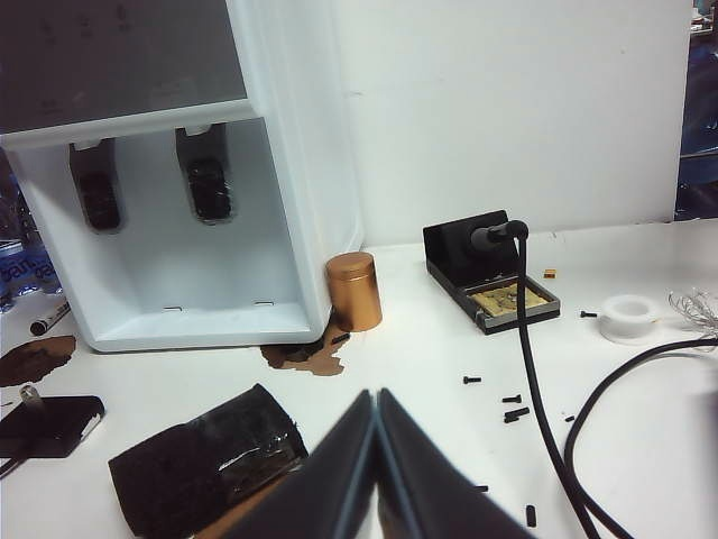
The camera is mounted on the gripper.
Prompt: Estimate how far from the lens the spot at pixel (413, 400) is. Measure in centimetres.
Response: Its depth is about 38.1 cm.

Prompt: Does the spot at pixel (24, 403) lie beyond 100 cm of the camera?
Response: No

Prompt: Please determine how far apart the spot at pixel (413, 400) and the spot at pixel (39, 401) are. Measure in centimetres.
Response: Straight line: 29.8 cm.

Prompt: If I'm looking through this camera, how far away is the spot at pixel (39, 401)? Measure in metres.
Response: That's 0.410 m.

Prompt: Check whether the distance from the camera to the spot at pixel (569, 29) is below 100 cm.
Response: Yes

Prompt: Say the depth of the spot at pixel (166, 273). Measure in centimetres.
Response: 54.9 cm.

